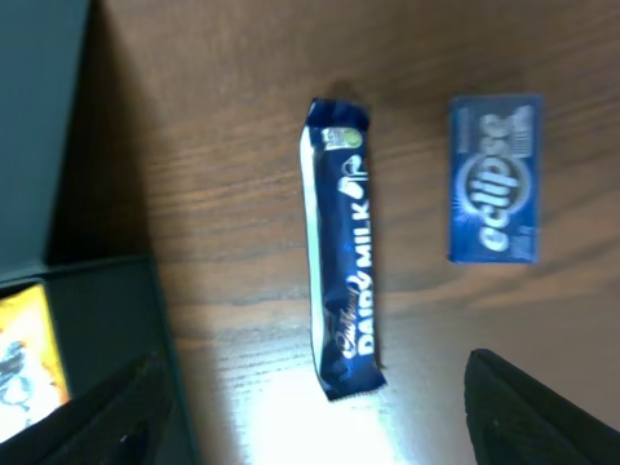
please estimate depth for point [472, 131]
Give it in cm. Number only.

18.9

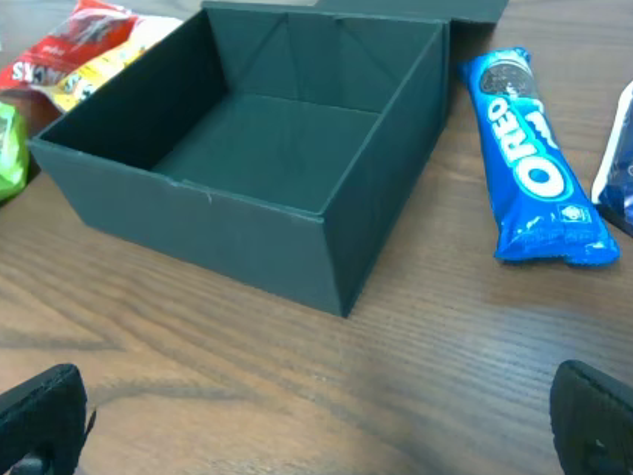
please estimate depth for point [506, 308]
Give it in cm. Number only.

24.9

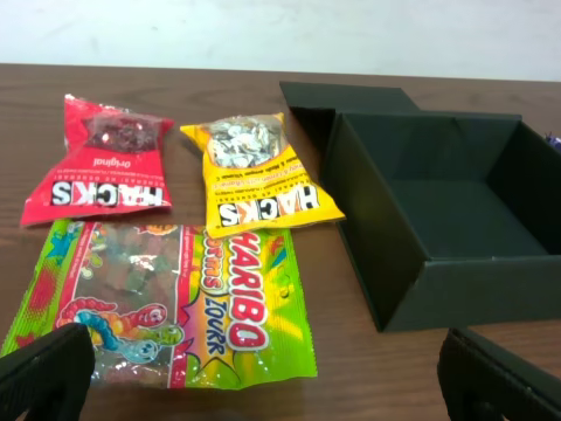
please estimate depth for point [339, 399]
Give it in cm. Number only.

23.4

